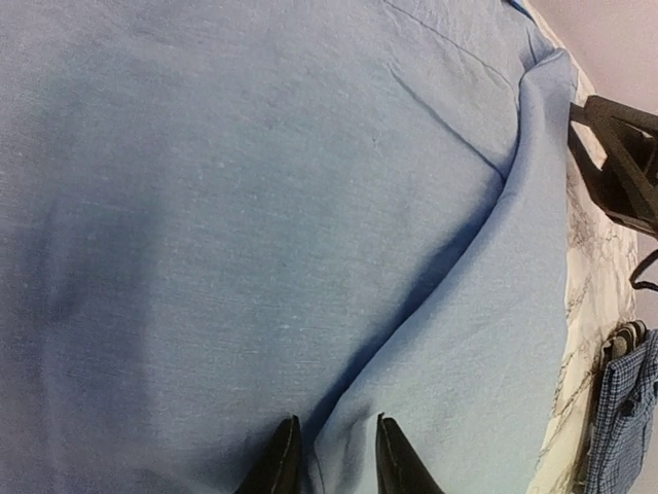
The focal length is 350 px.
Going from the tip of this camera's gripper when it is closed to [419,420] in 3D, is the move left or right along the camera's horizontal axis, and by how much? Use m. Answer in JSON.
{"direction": "right", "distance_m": 0.032}

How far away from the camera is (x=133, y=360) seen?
2.92 inches

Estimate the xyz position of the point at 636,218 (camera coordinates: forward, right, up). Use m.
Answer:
(0.163, 0.193, 0.022)

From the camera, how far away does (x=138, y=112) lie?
0.076m

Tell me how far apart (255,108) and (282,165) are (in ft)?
0.061

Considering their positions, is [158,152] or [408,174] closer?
[158,152]

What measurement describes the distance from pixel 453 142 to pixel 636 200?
127 mm

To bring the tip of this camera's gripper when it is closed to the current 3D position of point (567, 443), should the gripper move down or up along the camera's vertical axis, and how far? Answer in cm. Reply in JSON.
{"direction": "down", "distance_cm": 13.3}

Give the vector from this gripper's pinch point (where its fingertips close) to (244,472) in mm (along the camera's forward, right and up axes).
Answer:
(-6, -28, -12)

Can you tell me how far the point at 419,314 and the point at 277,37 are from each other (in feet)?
0.355

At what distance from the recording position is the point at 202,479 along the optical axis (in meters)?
0.081

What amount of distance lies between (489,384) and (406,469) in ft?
0.351

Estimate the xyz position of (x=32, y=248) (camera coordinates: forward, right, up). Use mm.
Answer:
(61, -72, 1)

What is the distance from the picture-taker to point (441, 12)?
0.148m

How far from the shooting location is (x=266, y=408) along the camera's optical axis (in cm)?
9.3

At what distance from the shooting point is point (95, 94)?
69mm

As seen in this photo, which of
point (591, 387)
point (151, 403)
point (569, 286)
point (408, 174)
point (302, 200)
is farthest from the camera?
point (591, 387)

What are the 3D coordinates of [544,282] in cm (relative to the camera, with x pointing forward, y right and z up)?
(18.2, 12.5, -1.7)

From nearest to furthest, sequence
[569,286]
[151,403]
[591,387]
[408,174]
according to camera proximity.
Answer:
1. [151,403]
2. [408,174]
3. [569,286]
4. [591,387]

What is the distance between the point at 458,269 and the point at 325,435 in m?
0.082

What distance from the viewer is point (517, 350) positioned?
166 millimetres

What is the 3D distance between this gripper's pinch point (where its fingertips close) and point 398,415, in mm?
32

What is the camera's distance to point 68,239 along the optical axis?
0.066 m

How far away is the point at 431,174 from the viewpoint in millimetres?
130

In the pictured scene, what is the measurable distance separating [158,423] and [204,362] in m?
0.022

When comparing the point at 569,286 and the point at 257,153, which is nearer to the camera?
the point at 257,153

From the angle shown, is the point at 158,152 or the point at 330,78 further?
the point at 330,78
